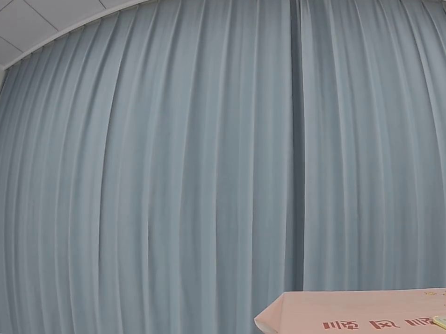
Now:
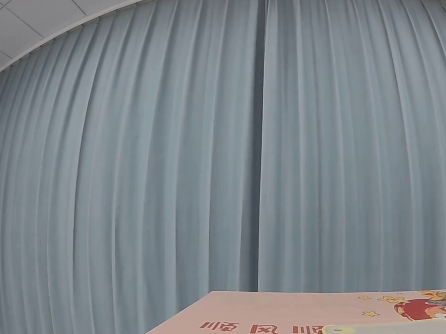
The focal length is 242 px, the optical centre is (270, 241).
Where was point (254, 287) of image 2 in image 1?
[302, 287]
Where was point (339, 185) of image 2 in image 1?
[379, 187]
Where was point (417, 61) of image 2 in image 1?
[444, 69]
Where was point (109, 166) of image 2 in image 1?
[138, 163]
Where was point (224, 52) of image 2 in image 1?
[259, 51]
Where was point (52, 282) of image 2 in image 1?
[74, 286]
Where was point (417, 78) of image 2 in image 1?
[444, 85]
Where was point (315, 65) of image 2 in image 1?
[350, 69]
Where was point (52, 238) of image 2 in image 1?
[73, 239]
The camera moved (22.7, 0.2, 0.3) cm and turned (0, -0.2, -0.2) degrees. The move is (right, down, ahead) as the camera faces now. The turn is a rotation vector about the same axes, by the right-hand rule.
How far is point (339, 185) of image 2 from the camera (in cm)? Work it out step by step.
In image 1: (379, 187)
Lens distortion: too large to triangulate
Depth by eye ≈ 119.7 cm
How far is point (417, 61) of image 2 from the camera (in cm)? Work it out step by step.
In image 1: (444, 69)
Lens distortion: too large to triangulate
Depth by eye ≈ 117.2 cm
